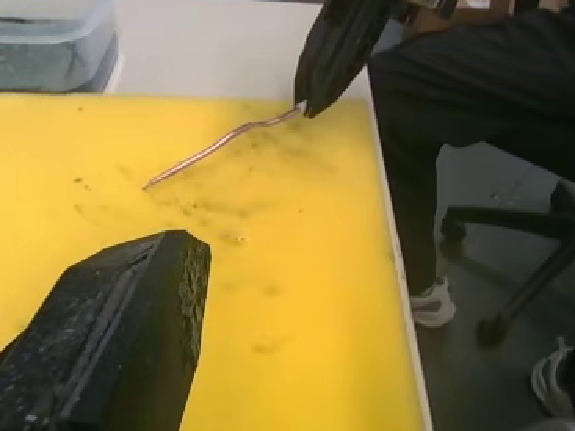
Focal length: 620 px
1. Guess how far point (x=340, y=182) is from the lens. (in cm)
Approx. 32.6cm.
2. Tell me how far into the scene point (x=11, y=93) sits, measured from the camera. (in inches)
Approx. 15.3in.
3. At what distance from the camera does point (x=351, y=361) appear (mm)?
Approx. 235mm.
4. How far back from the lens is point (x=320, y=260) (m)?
Approx. 0.278m.
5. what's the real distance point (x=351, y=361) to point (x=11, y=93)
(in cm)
Approx. 27.7cm.
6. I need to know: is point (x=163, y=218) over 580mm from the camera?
No.
